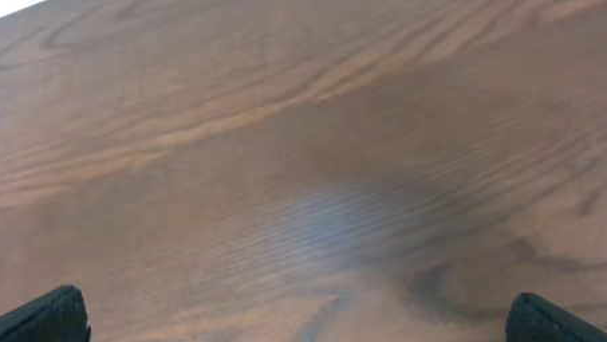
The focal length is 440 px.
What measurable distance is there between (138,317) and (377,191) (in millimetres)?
210

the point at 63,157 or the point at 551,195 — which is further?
the point at 63,157

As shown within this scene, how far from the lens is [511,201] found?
0.322 m

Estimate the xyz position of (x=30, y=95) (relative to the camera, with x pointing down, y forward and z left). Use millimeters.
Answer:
(-88, 499, 322)

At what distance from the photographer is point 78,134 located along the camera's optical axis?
17.68 inches

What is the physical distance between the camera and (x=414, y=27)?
43.0 centimetres

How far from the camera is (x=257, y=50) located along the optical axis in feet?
1.507

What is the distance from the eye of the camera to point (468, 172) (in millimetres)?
341

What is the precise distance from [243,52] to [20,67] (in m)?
0.299

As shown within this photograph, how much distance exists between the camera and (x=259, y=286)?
1.072 feet

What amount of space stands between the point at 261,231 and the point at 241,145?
89 mm

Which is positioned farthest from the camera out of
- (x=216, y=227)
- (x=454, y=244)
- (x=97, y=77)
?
(x=97, y=77)

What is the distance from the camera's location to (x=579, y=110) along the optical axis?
0.348 meters

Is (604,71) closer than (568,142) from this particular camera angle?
No

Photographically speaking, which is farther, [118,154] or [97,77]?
[97,77]

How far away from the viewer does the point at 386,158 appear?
360 mm

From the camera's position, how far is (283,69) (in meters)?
0.437

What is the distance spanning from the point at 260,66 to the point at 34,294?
29.4cm

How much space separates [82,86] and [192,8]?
0.159 metres

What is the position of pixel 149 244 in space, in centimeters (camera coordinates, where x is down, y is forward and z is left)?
(6.2, 36.4, 13.0)

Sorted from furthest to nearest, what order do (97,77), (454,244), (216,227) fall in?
(97,77) > (216,227) > (454,244)

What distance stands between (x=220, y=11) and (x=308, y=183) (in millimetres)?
265

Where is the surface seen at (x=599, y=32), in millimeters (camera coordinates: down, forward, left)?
(-121, 383, -259)
